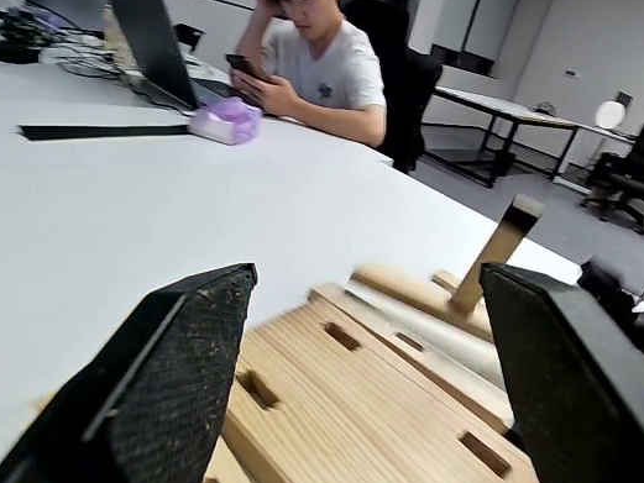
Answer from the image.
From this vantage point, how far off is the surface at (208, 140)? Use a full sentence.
The camera sees the surface at (208, 140) at a depth of 25.8 inches.
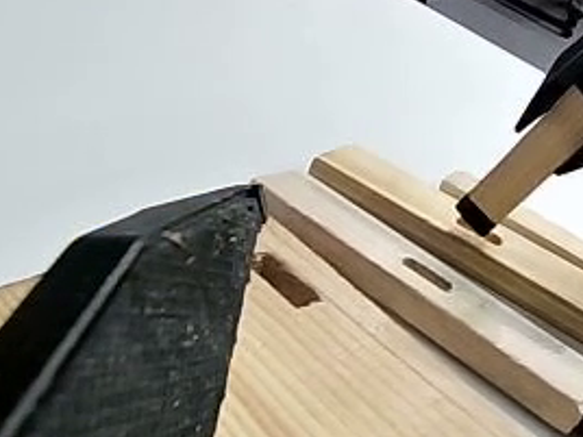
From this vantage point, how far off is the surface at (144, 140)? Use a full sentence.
The camera sees the surface at (144, 140) at a depth of 16.3 inches.
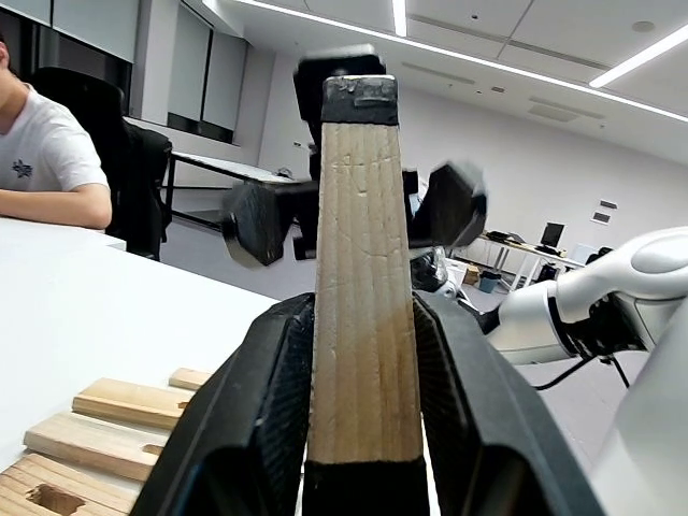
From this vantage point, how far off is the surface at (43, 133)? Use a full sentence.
The camera sees the surface at (43, 133) at a depth of 31.9 inches.
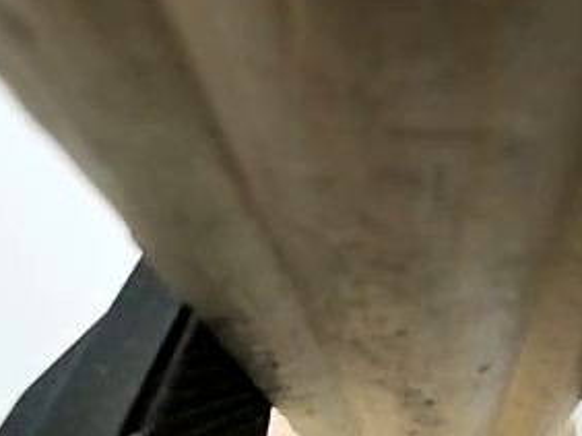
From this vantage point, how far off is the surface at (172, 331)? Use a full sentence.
The camera sees the surface at (172, 331) at a depth of 2.6 inches.
